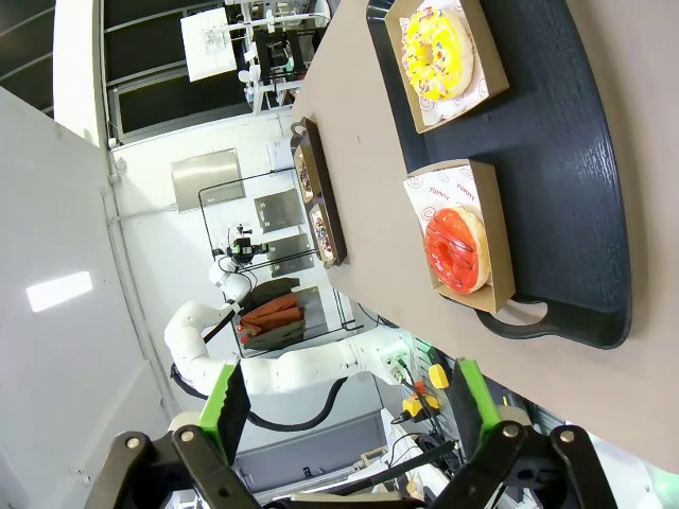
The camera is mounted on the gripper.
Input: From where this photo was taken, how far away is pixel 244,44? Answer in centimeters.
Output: approx. 298.4 cm
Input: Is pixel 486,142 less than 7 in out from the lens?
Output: no
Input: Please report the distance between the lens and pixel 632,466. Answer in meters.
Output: approx. 0.337 m
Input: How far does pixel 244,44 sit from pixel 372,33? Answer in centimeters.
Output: approx. 318.4 cm
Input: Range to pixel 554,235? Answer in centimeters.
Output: approx. 28.2 cm
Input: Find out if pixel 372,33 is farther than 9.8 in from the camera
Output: yes
